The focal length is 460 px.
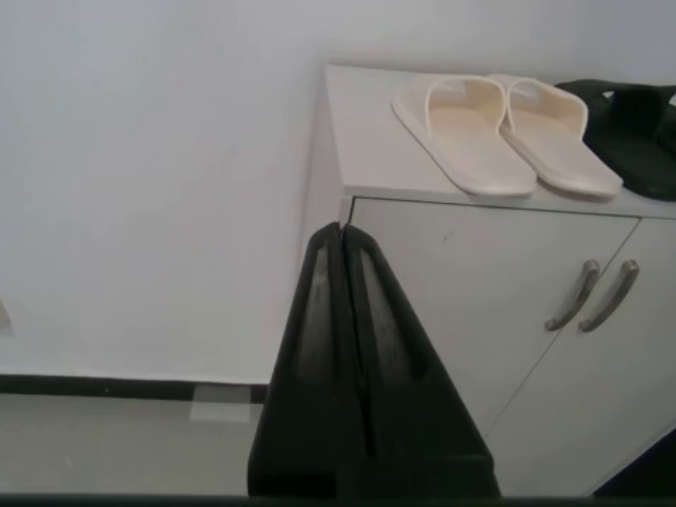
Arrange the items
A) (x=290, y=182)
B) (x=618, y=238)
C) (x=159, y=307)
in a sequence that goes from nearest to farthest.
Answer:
(x=618, y=238)
(x=290, y=182)
(x=159, y=307)

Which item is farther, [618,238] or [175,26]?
[175,26]

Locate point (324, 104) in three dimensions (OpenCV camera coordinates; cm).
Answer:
(-1.9, -18.1, 56.1)

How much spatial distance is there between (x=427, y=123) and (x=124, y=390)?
36.71 inches

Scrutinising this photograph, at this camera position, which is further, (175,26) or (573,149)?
(175,26)

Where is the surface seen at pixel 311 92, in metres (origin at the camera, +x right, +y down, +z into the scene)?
(-0.040, -0.231, 0.656)

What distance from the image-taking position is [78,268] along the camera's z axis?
31.59 inches

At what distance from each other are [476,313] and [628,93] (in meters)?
0.304

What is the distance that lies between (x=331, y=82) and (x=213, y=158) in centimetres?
23.3

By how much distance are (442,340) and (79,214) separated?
609 millimetres

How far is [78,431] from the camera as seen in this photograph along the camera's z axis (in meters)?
0.976

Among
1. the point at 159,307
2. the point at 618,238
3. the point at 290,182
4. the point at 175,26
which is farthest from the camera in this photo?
the point at 159,307

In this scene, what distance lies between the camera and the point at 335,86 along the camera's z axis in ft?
1.847

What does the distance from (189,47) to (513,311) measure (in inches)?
20.75

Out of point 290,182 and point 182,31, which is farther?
point 290,182

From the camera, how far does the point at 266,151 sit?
70.3cm

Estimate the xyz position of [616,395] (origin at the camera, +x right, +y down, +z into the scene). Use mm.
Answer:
(384, 197, 660)

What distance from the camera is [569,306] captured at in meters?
0.520

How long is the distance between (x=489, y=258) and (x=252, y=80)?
40.4 centimetres

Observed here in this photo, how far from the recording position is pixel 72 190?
70.6 centimetres

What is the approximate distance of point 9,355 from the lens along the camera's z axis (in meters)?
0.928

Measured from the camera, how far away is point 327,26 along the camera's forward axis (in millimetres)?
611

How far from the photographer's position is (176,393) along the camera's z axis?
3.464 feet
